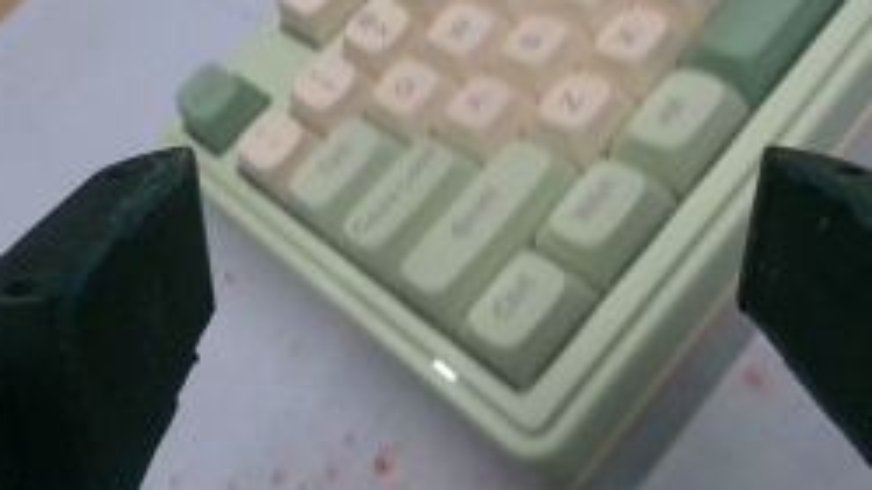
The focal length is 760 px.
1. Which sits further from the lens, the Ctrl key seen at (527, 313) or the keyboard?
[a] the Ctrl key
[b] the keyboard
[b] the keyboard
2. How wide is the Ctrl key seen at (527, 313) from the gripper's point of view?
0.02 meters
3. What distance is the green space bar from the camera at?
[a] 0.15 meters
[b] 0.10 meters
[a] 0.15 meters
